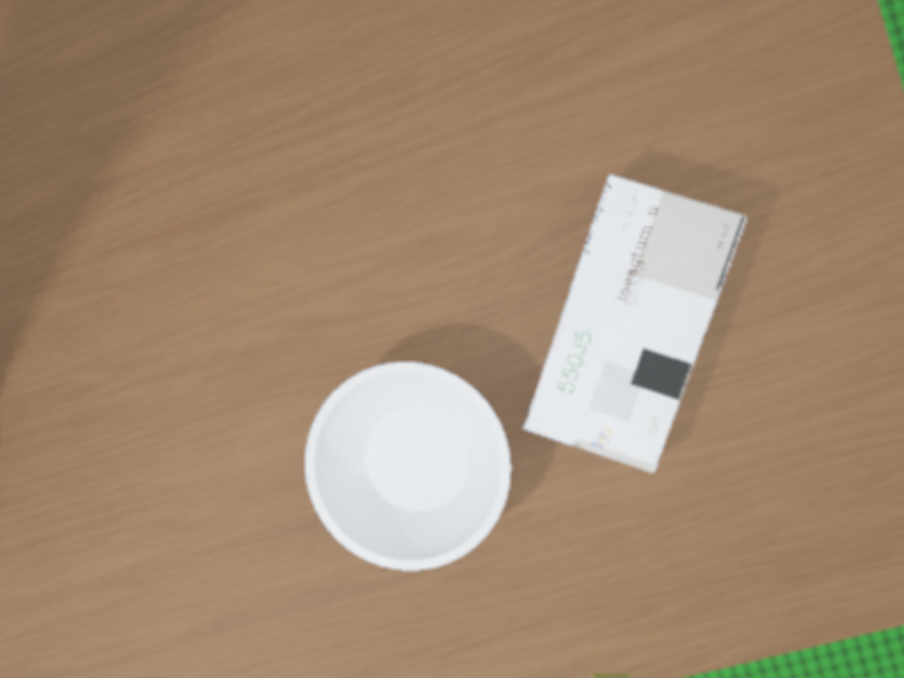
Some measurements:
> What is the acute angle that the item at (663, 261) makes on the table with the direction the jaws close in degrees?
about 72°
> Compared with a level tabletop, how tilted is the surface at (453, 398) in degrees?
about 52°
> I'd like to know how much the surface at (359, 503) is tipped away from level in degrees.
about 48°
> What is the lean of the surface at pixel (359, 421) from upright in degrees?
about 43°
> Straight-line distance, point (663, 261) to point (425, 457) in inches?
about 7 inches
